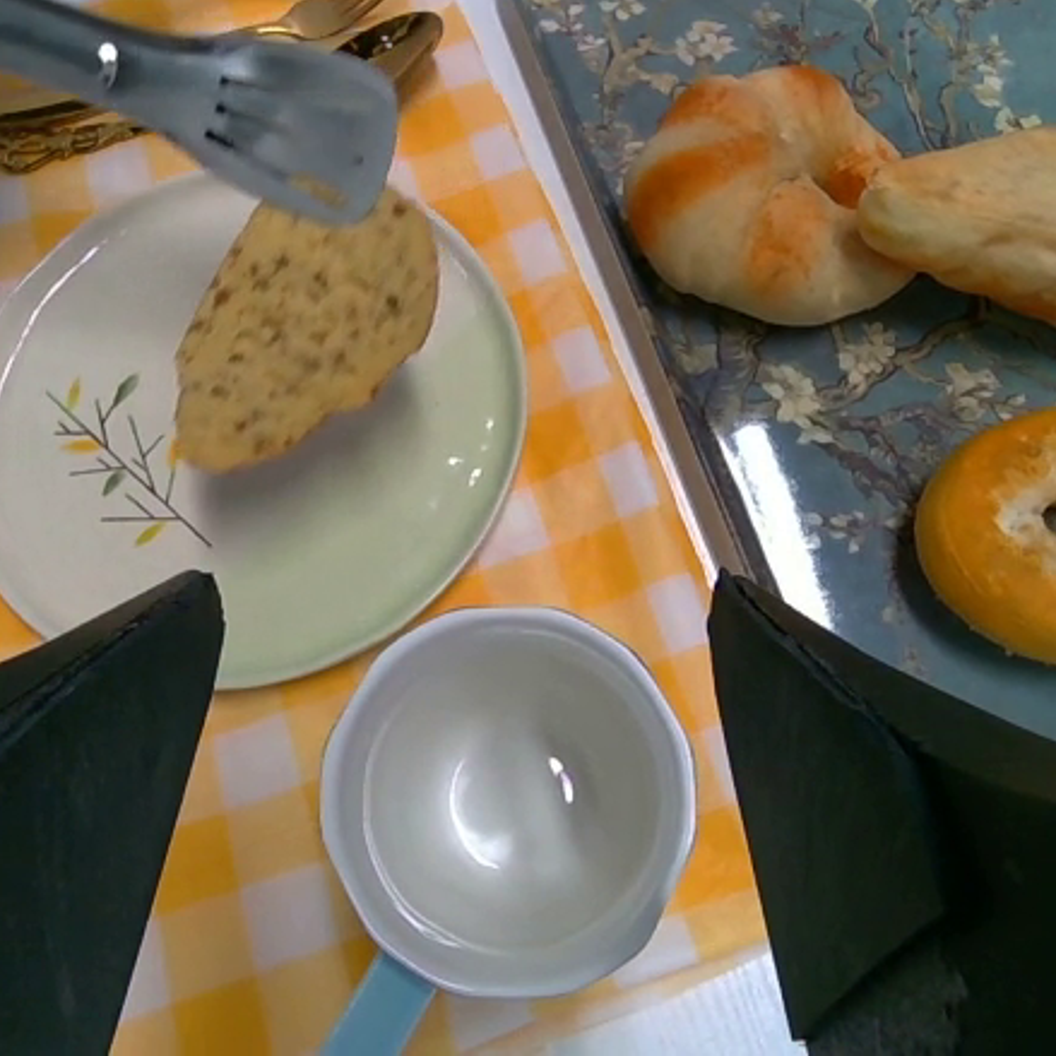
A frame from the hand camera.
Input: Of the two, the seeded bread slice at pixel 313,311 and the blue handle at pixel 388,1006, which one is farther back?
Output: The seeded bread slice.
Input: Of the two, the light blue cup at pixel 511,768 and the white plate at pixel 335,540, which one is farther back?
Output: The white plate.
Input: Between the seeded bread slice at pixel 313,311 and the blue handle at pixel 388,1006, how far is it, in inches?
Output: 7.7 in.
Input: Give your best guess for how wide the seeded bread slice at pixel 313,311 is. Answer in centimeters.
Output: 6.3 cm.
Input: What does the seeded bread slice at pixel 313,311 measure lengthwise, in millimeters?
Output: 102 mm.
